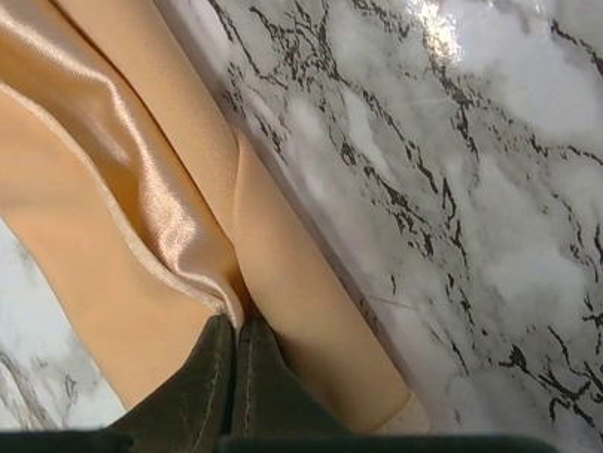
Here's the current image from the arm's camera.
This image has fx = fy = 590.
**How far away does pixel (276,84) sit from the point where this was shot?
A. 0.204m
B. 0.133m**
B. 0.133m

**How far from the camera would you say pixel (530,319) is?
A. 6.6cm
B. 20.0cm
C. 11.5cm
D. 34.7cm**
C. 11.5cm

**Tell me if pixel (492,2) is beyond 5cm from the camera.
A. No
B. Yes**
B. Yes

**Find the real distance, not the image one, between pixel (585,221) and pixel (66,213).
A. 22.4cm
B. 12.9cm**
B. 12.9cm

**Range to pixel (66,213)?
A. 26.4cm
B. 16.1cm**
B. 16.1cm

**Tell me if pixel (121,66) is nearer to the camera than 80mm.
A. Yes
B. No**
B. No

